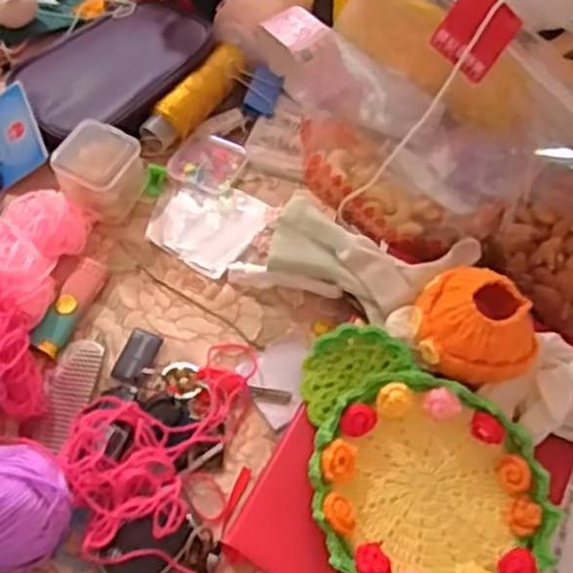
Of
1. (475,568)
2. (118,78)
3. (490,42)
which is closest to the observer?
(490,42)

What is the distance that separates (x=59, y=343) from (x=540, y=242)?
1.202 ft

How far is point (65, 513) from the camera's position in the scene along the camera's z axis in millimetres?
487

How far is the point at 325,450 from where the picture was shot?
52.2 centimetres

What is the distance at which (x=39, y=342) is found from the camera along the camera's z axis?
0.56 metres

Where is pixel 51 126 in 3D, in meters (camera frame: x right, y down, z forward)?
(-0.199, -0.135, 0.629)

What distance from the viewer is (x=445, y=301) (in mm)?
538

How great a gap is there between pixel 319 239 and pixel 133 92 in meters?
0.21

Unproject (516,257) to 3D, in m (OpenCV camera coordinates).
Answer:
(0.171, -0.024, 0.608)

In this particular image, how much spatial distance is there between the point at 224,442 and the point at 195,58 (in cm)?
32.2

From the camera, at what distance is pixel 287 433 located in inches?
21.69

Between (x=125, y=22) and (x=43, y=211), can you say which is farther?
(x=125, y=22)

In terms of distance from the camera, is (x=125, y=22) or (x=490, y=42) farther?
(x=125, y=22)

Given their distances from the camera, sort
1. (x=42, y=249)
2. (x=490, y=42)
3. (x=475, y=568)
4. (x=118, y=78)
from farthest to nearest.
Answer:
(x=118, y=78)
(x=42, y=249)
(x=475, y=568)
(x=490, y=42)

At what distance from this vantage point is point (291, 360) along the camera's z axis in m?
0.58

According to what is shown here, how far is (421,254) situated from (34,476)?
0.32 m

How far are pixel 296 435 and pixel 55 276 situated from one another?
8.47 inches

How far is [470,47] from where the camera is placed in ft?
1.57

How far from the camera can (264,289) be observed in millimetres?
610

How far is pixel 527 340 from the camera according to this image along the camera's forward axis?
0.53 m

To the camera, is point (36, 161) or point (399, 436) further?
point (36, 161)

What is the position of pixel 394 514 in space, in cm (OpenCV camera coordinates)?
(6.7, 14.4, 52.9)

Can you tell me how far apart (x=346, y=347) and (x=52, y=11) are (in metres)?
0.45
